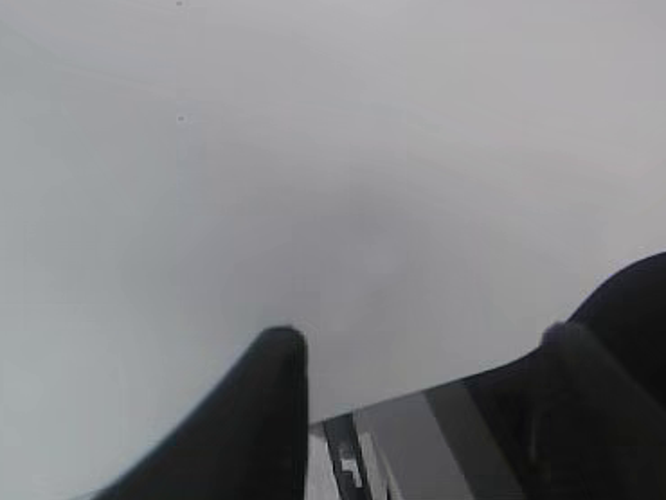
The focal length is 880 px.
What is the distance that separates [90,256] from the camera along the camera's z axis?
30.4 cm

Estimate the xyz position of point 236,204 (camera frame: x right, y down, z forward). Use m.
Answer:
(-0.033, -0.016, 0.304)

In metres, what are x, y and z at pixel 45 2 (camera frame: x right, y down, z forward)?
(-0.090, -0.078, 0.283)

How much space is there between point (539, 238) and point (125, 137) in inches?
5.82

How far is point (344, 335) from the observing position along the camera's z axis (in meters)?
0.319

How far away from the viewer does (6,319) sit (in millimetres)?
306

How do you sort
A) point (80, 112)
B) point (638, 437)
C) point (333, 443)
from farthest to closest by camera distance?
point (333, 443), point (80, 112), point (638, 437)

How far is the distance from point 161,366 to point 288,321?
0.149 ft

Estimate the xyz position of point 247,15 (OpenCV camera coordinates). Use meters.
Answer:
(-0.028, -0.077, 0.288)

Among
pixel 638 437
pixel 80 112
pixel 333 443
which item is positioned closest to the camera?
pixel 638 437

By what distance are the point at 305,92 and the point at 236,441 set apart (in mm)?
217

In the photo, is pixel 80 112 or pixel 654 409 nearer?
pixel 654 409

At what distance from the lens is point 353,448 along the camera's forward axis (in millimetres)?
1054

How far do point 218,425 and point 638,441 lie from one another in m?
0.042

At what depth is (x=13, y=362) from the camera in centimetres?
31.0

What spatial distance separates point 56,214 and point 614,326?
201mm

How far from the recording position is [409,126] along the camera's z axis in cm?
30.3

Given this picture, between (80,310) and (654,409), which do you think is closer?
(654,409)

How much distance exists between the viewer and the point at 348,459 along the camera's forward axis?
1.058 m

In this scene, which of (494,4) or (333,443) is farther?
(333,443)

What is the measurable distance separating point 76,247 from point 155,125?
4.8 cm

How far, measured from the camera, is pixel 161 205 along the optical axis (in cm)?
30.2

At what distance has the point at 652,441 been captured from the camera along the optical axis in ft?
0.287
